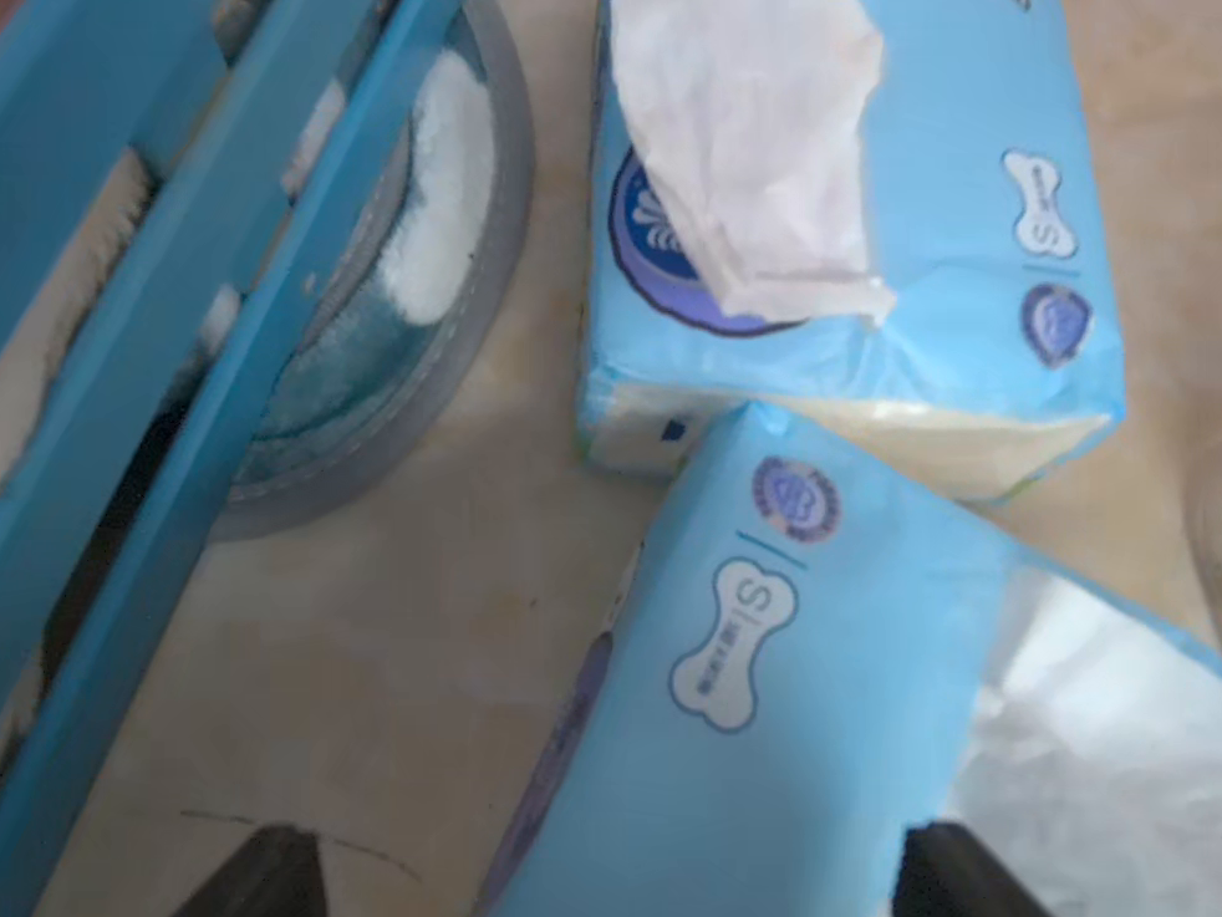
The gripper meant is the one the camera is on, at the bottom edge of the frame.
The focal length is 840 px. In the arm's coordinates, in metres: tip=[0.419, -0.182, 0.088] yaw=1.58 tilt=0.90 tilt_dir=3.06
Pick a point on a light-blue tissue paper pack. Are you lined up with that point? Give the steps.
Light-blue tissue paper pack: at (750, 760)
Where the gripper would land if lowered straight down: (588, 868)
Error right in the picture ≈ 0.023 m
Error up in the picture ≈ 0.013 m
Picture right, in the arm's axes = (cos(yaw), sin(yaw)) = (cos(1.58), sin(1.58)) = (-0.009, 1.000)
Picture up, in the arm's axes = (-sin(yaw), cos(yaw)) = (-1.000, -0.009)
Move = error right × picture right + error up × picture up = 0.023 × (-0.009, 1.000) + 0.013 × (-1.000, -0.009) = (-0.013, 0.023) m
Goal = tip + move = (0.419, -0.182) + (-0.013, 0.023) = (0.406, -0.159) m
Distance to move = √((-0.013)² + 0.023²) = 0.026 m
Lined up (within 0.02 m)? 0.026 ≥ 0.02, so no
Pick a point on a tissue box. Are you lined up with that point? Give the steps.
Tissue box: at (982, 387)
Where the gripper would land if lowered straight down: (588, 868)
Error right in the picture ≈ 0.068 m
Error up in the picture ≈ 0.068 m
Picture right, in the arm's axes = (cos(yaw), sin(yaw)) = (cos(1.58), sin(1.58)) = (-0.009, 1.000)
Picture up, in the arm's axes = (-sin(yaw), cos(yaw)) = (-1.000, -0.009)
Move = error right × picture right + error up × picture up = 0.068 × (-0.009, 1.000) + 0.068 × (-1.000, -0.009) = (-0.069, 0.067) m
Goal = tip + move = (0.419, -0.182) + (-0.069, 0.067) = (0.350, -0.115) m
Distance to move = √((-0.069)² + 0.067²) = 0.096 m
Lined up (within 0.02 m)? 0.096 ≥ 0.02, so no
